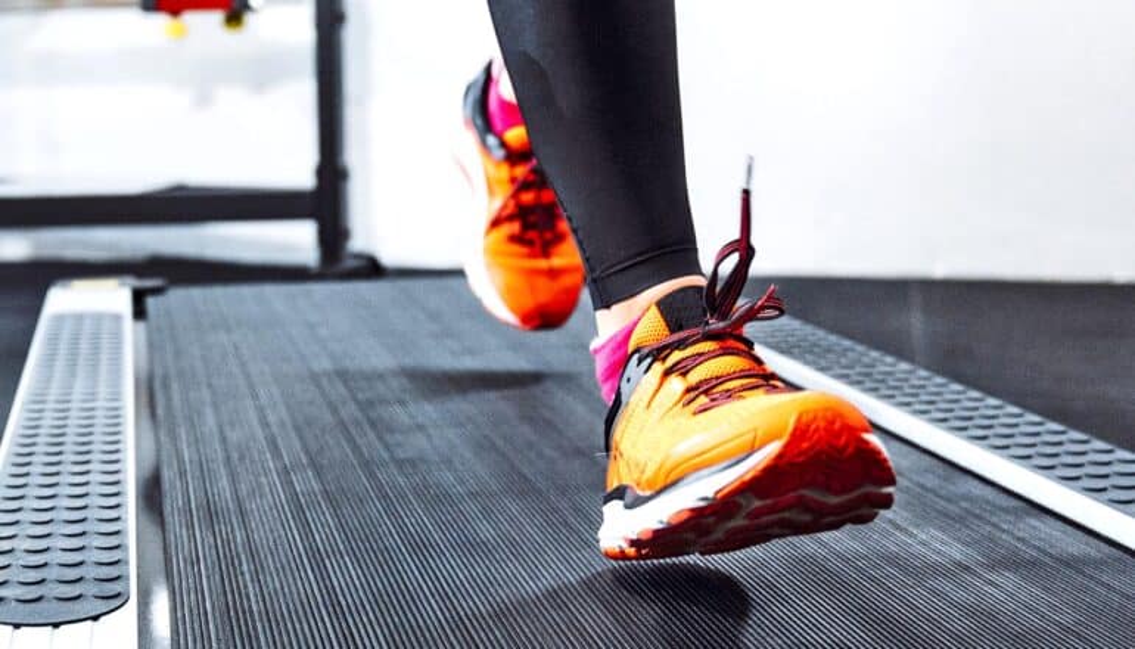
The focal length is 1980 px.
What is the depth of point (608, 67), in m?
1.27
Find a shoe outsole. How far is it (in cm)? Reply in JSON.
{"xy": [774, 496], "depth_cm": 114.9}
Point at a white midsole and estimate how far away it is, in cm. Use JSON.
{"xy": [708, 490], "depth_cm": 115.9}
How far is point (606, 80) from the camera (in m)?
1.28
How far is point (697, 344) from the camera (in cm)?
126.9
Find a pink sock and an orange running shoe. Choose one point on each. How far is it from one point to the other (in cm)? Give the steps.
Pink sock: at (612, 359), depth ≈ 133.5 cm
Orange running shoe: at (725, 435), depth ≈ 116.0 cm
Gap in the image plane ≈ 7.5 cm
Depth gap = 133.5 − 116.0 = 17.5 cm
Straight-line distance = √(gap in the image plane² + depth gap²) = √(7.5² + 17.5²) = 19.0 cm
